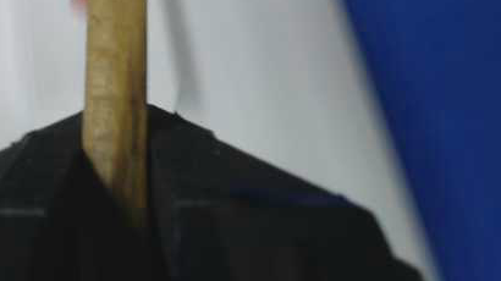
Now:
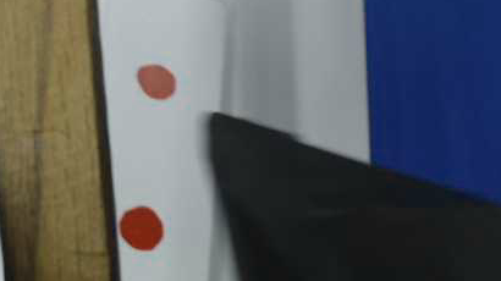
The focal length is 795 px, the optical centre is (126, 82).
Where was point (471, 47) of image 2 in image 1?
out of view
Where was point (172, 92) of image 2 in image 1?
out of view
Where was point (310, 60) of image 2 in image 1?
out of view
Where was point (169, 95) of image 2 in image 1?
out of view
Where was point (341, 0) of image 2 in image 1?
out of view
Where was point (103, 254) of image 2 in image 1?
moved
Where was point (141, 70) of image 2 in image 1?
out of view
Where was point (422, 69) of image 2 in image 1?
out of view
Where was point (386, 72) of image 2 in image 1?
out of view
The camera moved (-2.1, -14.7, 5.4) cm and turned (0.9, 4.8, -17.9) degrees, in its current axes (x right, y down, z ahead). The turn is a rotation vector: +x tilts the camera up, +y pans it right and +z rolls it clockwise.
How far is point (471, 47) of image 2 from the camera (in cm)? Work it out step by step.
Same point in image 1: out of view, so can't triangulate
Depth by eye ≈ 40.2 cm
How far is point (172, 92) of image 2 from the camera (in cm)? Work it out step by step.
Same point in image 1: out of view, so can't triangulate
Depth by eye ≈ 32.1 cm
